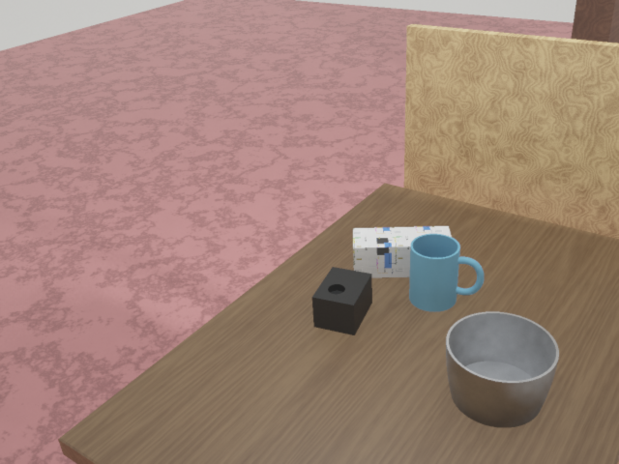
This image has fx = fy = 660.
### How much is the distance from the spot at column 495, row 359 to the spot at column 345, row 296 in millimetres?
210

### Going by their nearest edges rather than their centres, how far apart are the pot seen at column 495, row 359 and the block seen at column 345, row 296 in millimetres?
142

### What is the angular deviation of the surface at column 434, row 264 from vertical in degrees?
1

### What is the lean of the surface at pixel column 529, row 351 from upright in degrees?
7

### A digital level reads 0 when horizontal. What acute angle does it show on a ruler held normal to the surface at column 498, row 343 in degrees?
8

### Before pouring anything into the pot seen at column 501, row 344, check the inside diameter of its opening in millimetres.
119

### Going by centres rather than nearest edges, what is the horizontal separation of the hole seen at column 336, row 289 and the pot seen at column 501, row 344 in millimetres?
245

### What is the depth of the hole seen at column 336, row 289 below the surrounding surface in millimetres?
11

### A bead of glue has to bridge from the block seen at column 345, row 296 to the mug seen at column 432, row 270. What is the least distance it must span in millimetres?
55

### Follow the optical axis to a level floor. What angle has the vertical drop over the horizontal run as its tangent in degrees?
30

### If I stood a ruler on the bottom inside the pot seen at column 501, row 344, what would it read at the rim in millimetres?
70

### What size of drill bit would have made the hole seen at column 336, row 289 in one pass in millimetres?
24

